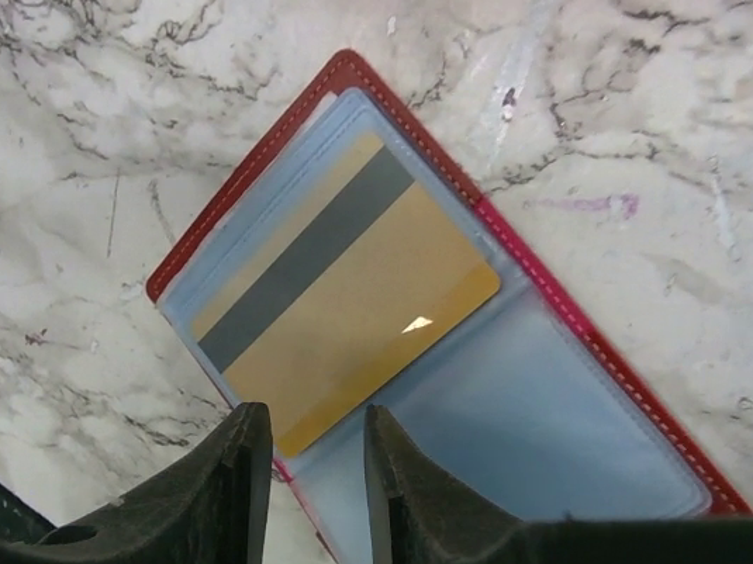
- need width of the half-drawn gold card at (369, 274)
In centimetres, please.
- 5.6 cm.
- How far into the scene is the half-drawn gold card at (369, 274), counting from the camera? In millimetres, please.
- 172 mm.
